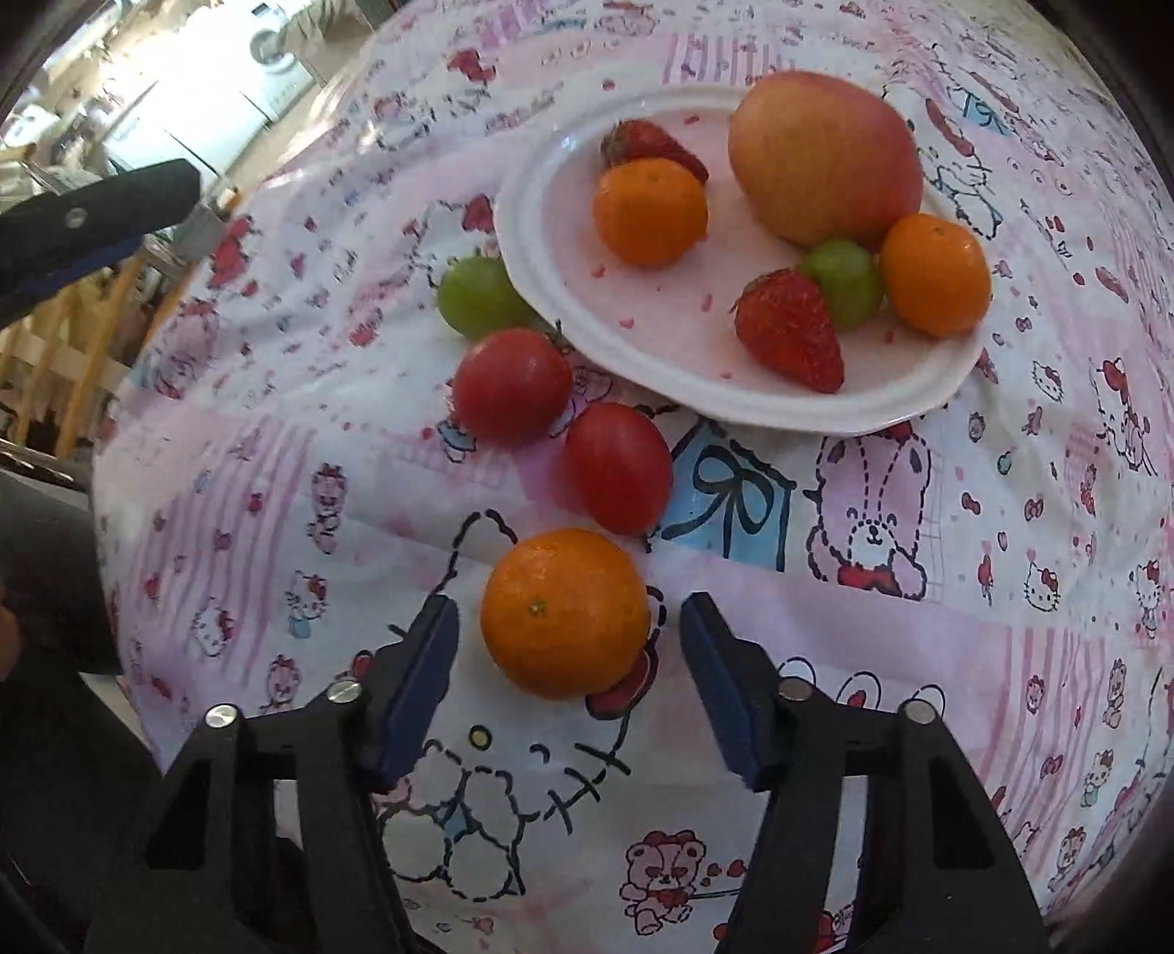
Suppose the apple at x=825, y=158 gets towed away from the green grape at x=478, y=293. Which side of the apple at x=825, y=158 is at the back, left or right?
left
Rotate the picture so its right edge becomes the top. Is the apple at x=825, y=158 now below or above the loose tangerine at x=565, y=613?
above
